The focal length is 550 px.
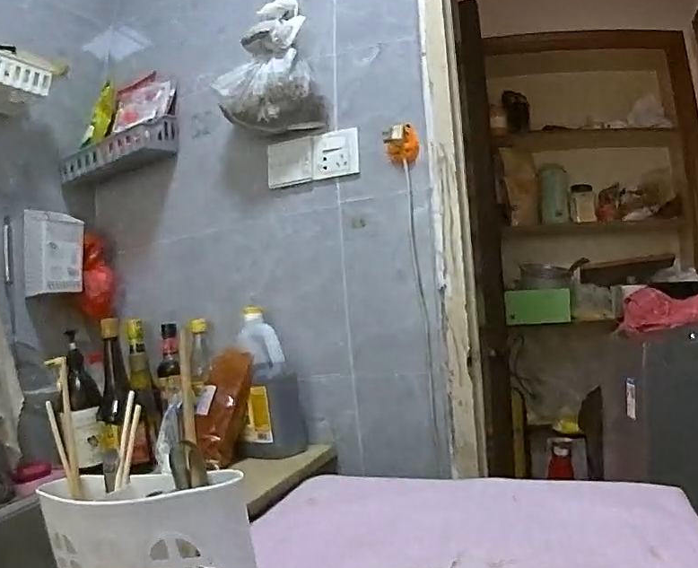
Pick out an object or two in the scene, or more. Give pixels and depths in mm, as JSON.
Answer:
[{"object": "open doorway", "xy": [614, 248], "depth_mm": 1985}]

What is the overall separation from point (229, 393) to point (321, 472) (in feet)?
0.675

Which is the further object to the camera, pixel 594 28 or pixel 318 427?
pixel 594 28

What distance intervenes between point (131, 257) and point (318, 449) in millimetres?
576

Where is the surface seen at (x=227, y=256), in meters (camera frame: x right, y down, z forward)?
(-0.230, -0.059, 1.033)

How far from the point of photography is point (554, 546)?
422mm

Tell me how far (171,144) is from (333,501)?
30.90 inches

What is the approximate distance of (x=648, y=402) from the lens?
3.523ft

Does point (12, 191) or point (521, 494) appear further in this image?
point (12, 191)

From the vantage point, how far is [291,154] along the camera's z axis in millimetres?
988

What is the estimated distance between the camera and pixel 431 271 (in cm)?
90.4

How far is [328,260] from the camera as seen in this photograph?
961 millimetres

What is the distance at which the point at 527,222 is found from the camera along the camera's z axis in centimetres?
208.5

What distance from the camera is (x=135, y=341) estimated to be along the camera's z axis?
103.0 cm

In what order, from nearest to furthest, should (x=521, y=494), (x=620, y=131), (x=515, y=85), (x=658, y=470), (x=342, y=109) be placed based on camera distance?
(x=521, y=494) → (x=342, y=109) → (x=658, y=470) → (x=620, y=131) → (x=515, y=85)

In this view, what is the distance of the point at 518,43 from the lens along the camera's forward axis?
2.069 metres

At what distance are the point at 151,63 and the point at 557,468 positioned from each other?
1698 millimetres

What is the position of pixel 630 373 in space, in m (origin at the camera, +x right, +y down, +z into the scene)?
(0.672, 0.198, 1.192)
